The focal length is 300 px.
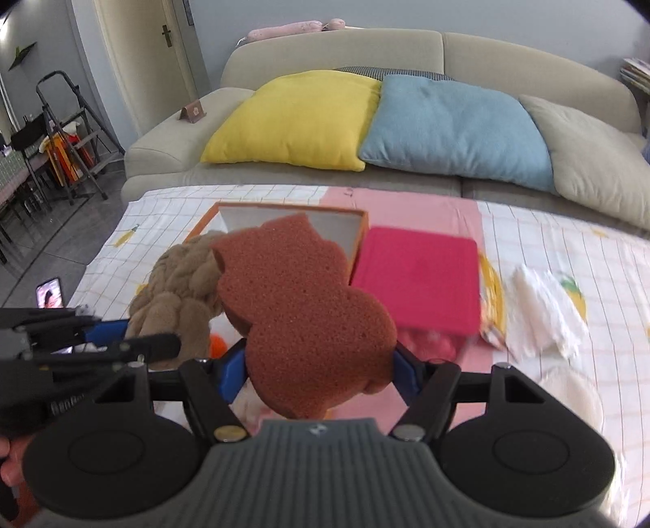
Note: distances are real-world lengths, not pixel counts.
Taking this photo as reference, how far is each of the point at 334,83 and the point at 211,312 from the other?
0.729 meters

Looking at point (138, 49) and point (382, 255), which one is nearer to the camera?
point (382, 255)

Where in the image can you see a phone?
[51, 299]

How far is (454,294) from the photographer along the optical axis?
24.9 centimetres

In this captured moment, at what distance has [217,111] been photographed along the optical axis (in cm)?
94.5

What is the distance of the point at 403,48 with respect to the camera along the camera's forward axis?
0.909 m

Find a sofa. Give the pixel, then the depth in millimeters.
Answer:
[406, 49], 907 millimeters

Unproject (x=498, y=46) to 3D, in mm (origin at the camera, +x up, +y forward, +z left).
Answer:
(877, 775, -685)

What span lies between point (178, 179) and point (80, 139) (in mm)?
1915

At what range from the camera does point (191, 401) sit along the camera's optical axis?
6.8 cm

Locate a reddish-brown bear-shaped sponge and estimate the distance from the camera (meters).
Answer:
(301,309), 0.128 meters

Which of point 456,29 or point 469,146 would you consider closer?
point 469,146

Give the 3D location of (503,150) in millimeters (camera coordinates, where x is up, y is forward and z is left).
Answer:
(241, 480, -356)

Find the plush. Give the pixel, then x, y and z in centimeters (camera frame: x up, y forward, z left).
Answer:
(179, 293), at (-1.4, 20.8, 10.5)

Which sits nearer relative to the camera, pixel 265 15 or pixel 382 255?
pixel 382 255

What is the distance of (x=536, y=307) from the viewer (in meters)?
0.303

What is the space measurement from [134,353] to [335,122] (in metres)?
0.591

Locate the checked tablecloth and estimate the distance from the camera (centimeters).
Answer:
[569,252], 39.6 centimeters

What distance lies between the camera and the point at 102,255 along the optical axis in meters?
0.582

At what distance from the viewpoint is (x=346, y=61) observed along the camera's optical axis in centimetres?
100.0

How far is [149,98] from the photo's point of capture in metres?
1.990

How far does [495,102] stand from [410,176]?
12.36 inches
